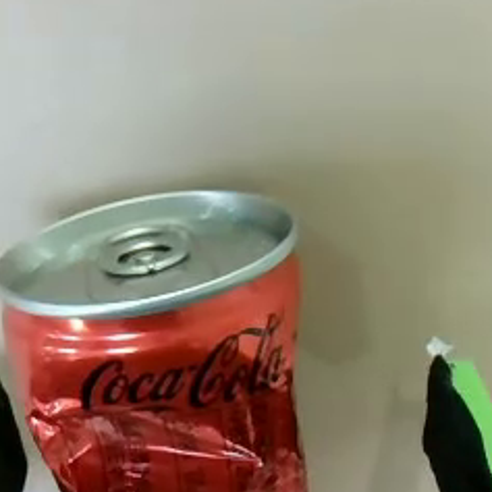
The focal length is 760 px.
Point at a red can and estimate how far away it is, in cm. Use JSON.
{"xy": [152, 306], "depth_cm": 11.1}
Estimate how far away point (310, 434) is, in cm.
15.9
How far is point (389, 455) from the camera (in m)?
0.157
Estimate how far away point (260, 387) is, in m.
0.117
